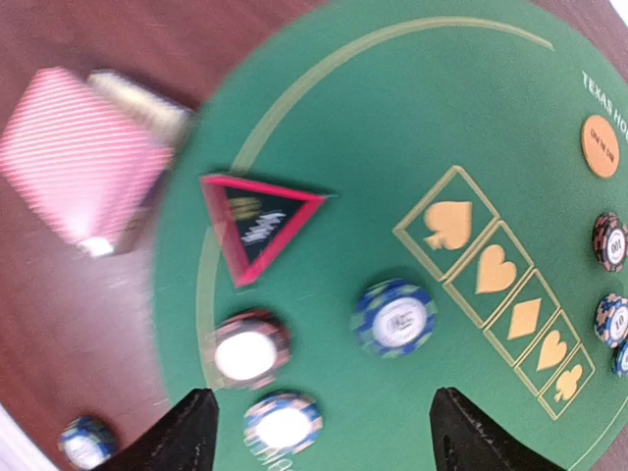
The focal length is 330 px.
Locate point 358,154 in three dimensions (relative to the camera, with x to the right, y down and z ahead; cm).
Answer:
(2.2, -4.4, 18.0)

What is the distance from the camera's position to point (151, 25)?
0.555 ft

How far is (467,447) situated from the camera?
0.070 m

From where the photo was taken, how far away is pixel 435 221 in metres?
0.184

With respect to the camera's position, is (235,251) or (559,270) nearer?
(235,251)

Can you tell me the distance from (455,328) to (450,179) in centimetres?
9.1

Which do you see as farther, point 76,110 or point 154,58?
point 154,58

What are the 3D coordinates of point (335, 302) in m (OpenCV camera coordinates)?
(0.009, 0.038, 0.182)

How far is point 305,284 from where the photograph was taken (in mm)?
181

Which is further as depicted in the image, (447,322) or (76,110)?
(447,322)

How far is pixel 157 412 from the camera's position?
17.9 centimetres

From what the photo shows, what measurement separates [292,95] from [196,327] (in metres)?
0.142

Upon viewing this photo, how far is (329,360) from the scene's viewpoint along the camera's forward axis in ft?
0.602

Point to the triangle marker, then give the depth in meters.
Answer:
[257, 224], 0.168 meters

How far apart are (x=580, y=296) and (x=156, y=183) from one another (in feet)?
0.989

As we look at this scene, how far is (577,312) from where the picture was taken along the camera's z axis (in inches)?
7.73

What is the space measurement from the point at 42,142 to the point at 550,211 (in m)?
0.318

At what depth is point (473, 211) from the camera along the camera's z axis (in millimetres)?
186

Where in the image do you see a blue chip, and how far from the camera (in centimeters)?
(394, 317), 17.1 centimeters
